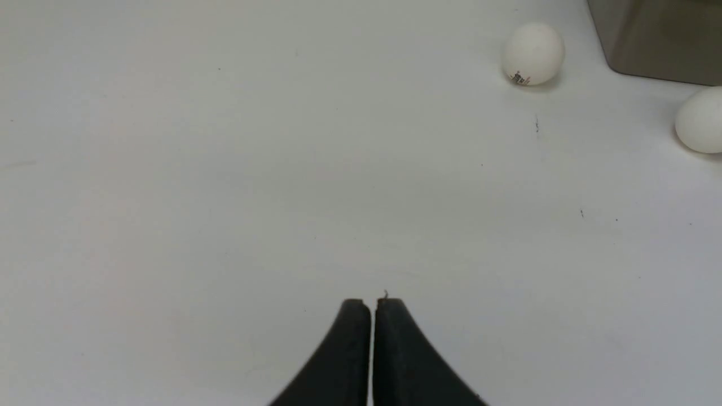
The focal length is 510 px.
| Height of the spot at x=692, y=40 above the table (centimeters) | 4 |
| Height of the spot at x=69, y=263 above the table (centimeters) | 0 |
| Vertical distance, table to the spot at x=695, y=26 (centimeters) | 5 |
